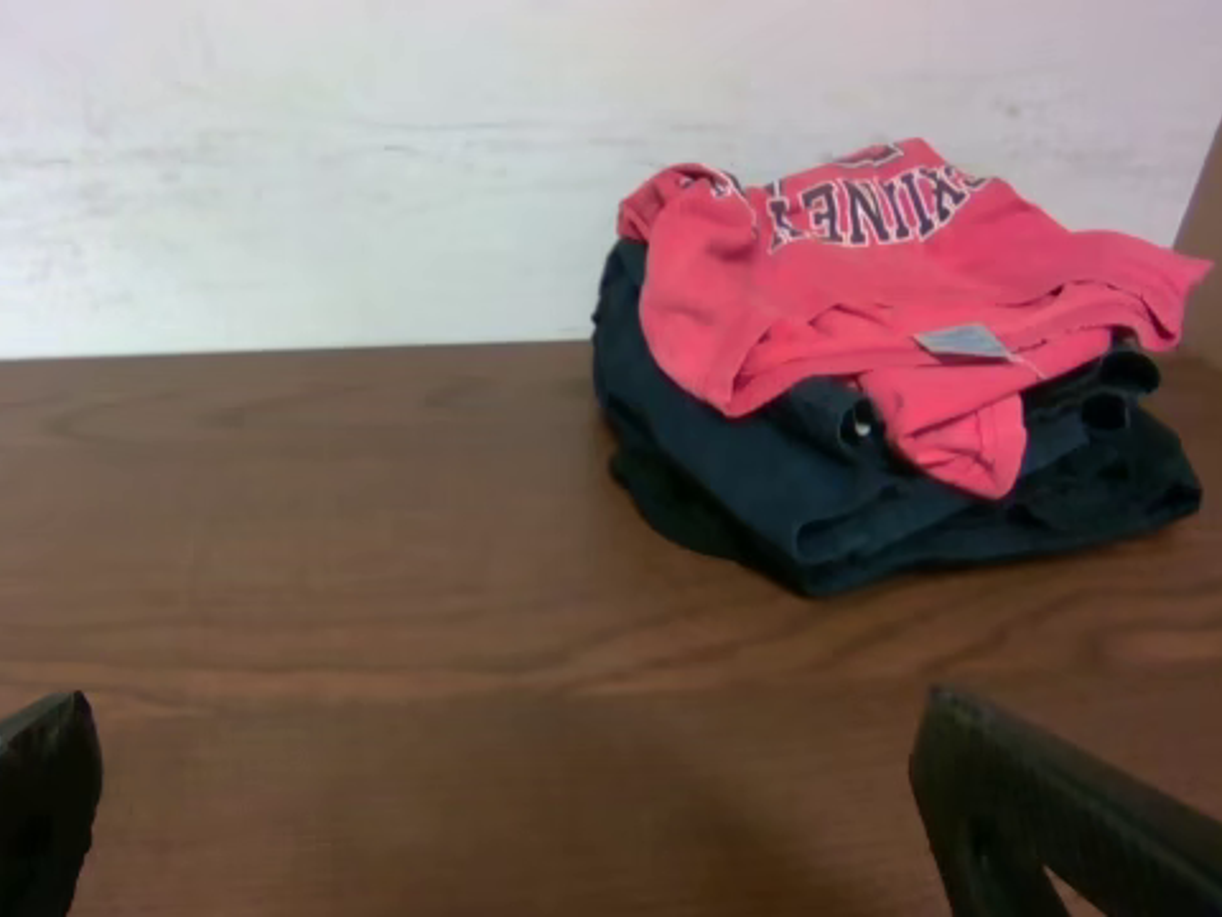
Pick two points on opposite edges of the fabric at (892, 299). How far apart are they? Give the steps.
Actual span ≈ 23.6 cm
Opposite edges: (621, 215), (1088, 360)
Span in pixels = √((1088 - 621)² + (360 - 215)²) = 489 px
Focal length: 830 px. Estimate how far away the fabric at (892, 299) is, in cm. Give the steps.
Distance = focal length · actual span / span in pixels = 830 · 23.6 / 489 = 40.1 cm
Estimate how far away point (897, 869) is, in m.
0.260
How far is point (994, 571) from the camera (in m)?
0.388
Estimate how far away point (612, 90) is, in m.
0.538
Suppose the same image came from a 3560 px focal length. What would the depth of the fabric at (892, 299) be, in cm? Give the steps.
Distance = focal length · actual span / span in pixels = 3560 · 23.6 / 489 = 171.8 cm
